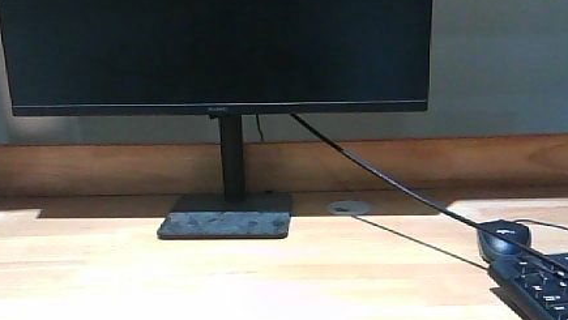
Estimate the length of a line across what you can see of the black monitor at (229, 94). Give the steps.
True size ≈ 53.1 cm
Edge pixels: (11, 94), (427, 94)
Apparent size = 427 − 11 = 416 px
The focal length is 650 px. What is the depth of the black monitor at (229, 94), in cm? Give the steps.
Distance from the camera = focal length × true size / apparent size = 650 × 53.1 / 416 = 83.0 cm
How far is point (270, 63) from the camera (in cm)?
81.9
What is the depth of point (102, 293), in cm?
70.0
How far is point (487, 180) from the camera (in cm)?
103.9
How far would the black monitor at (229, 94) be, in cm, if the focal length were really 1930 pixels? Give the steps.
Distance from the camera = focal length × true size / apparent size = 1930 × 53.1 / 416 = 246.4 cm
